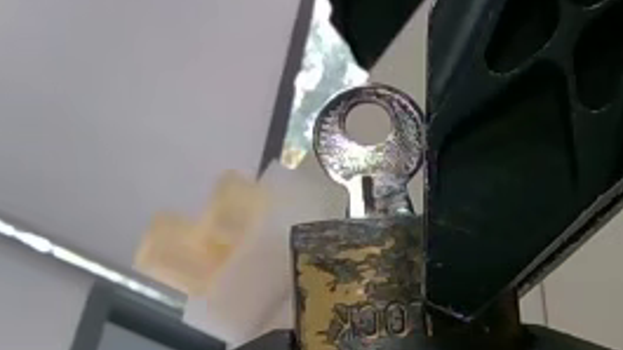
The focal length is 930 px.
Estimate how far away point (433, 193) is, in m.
0.098
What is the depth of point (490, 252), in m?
0.091
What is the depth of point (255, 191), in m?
0.703
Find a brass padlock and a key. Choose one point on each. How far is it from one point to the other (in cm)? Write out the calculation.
Brass padlock: pixel (379, 341), depth ≈ 9.6 cm
Key: pixel (365, 146), depth ≈ 10.1 cm
Difference in the image plane ≈ 2.1 cm
Depth difference = 10.1 − 9.6 = 0.5 cm
Distance = √(difference in the image plane² + depth difference²) = √(2.1² + 0.5²) = 2.2 cm
